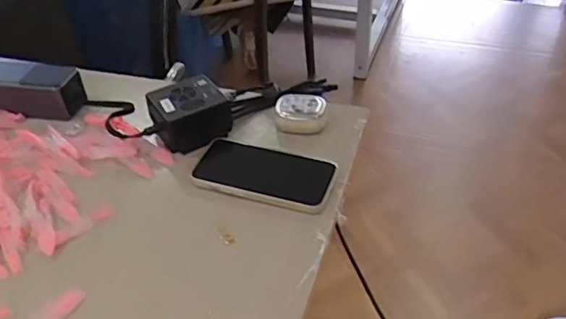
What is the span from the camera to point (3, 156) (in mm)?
581

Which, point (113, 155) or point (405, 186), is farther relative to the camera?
point (405, 186)

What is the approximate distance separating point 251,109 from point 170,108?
11.4 cm

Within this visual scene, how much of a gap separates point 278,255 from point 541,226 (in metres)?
1.334

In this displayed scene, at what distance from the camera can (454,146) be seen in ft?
5.963

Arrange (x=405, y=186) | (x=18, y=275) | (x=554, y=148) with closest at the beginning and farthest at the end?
(x=18, y=275)
(x=405, y=186)
(x=554, y=148)

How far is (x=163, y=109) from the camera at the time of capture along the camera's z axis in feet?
1.898

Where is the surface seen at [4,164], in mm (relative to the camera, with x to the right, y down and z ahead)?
(-301, 5, 573)

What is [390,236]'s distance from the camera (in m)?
1.457

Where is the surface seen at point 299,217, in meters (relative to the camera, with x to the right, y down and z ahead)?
(0.016, 0.056, 0.512)

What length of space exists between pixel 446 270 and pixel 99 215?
3.643 feet

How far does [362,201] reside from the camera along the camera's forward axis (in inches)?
61.06

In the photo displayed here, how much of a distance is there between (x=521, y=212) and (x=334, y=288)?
675mm

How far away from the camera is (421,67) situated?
2337 millimetres

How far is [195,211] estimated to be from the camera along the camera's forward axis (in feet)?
1.702

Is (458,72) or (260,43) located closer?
(260,43)

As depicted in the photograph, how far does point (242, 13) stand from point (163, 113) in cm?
115.3

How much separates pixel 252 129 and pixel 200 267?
20.1 cm

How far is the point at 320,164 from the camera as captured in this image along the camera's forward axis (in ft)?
1.855

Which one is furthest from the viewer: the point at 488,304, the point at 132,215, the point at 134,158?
the point at 488,304

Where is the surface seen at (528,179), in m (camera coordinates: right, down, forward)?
(0.791, 0.064, 1.707)

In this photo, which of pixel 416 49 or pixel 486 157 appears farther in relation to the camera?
pixel 416 49

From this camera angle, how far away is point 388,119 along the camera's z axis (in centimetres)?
198.1
